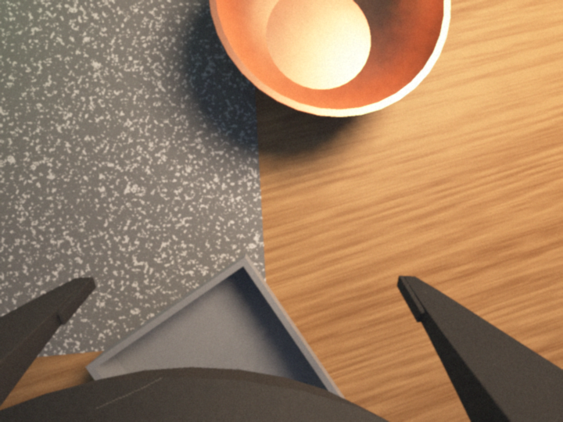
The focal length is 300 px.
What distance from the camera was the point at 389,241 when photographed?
0.172 metres

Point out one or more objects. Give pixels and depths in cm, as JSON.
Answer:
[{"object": "tray", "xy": [220, 334], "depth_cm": 15.8}, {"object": "bowl", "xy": [333, 49], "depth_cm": 16.9}]

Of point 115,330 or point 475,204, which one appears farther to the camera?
point 475,204

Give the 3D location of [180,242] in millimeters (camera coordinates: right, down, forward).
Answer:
(-54, 17, 161)

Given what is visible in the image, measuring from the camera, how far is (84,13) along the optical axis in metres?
0.161

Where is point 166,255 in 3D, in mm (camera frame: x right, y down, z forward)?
(-61, 23, 160)

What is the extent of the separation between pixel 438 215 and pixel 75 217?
19.9 centimetres

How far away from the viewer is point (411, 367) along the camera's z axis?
171mm

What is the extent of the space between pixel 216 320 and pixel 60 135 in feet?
0.415

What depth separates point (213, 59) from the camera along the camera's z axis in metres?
0.167

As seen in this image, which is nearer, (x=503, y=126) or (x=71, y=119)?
(x=71, y=119)

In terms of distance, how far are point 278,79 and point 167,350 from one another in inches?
6.05

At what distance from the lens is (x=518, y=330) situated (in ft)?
0.583

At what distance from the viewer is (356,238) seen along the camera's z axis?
0.171 metres

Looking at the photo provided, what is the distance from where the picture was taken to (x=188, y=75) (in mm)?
165

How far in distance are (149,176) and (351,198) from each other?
11.1 centimetres

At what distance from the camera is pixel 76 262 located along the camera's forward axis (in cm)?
15.6

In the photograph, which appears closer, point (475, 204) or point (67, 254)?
point (67, 254)
